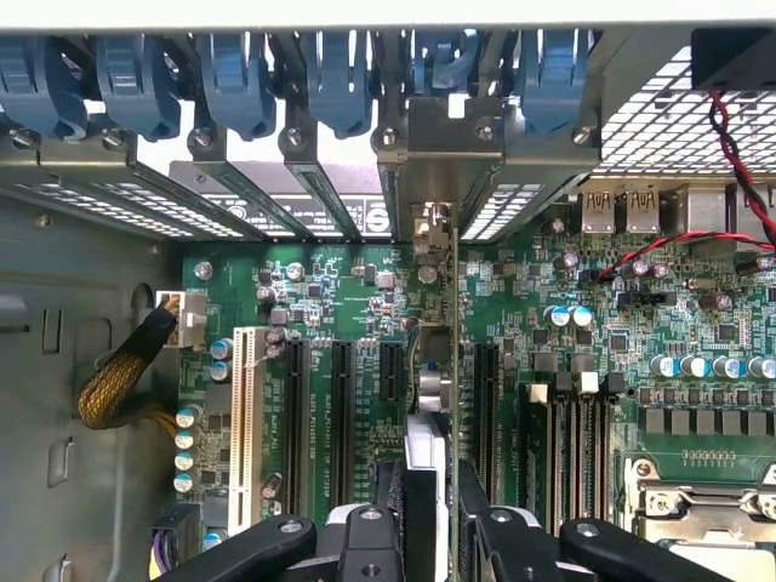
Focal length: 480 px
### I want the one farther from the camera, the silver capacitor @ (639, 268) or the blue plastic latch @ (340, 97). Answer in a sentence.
Ranking the silver capacitor @ (639, 268) and the blue plastic latch @ (340, 97) by depth, the farther comes out as the silver capacitor.

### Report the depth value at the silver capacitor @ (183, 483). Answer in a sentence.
The silver capacitor @ (183, 483) sits 8 inches from the camera.

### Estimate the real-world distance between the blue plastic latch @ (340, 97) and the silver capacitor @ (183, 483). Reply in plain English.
Straight-line distance, the blue plastic latch @ (340, 97) to the silver capacitor @ (183, 483): 7 inches.

